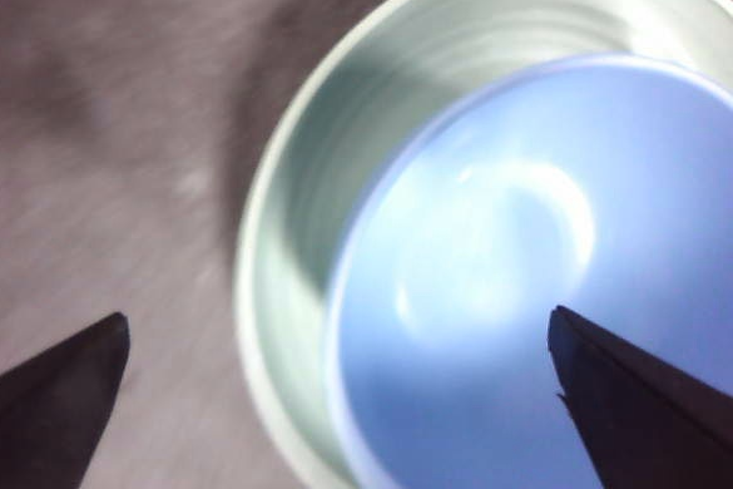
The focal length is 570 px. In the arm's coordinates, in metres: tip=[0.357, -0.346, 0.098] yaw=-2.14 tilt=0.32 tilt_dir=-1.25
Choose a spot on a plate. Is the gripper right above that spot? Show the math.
Plate: pixel (345, 137)
Going straight down, the gripper lands at: (329, 298)
Gap right in the image ≈ 0.014 m
Gap up in the image ≈ 0.040 m
Image right, in the arm's axes = (cos(yaw), sin(yaw)) = (cos(-2.14), sin(-2.14)) = (-0.539, -0.842)
Image up, in the arm's axes = (-sin(yaw), cos(yaw)) = (0.842, -0.539)
Move = gap right × image right + gap up × image up = 0.014 × (-0.539, -0.842) + 0.040 × (0.842, -0.539) = (0.026, -0.033) m
Goal = tip + move = (0.357, -0.346) + (0.026, -0.033) = (0.383, -0.379) m
Distance to move = √(0.026² + (-0.033)²) = 0.042 m
Lined up (within 0.02 m)? 0.042 ≥ 0.02, so no
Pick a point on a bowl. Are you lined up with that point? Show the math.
Bowl: pixel (495, 301)
Going straight down, the gripper lands at: (329, 298)
Gap right in the image ≈ 0.066 m
Gap up in the image ≈ -0.018 m
Image right, in the arm's axes = (cos(yaw), sin(yaw)) = (cos(-2.14), sin(-2.14)) = (-0.539, -0.842)
Image up, in the arm's axes = (-sin(yaw), cos(yaw)) = (0.842, -0.539)
Move = gap right × image right + gap up × image up = 0.066 × (-0.539, -0.842) + (-0.018) × (0.842, -0.539) = (-0.051, -0.046) m
Goal = tip + move = (0.357, -0.346) + (-0.051, -0.046) = (0.306, -0.392) m
Distance to move = √((-0.051)² + (-0.046)²) = 0.069 m
Lined up (within 0.02 m)? 0.069 ≥ 0.02, so no
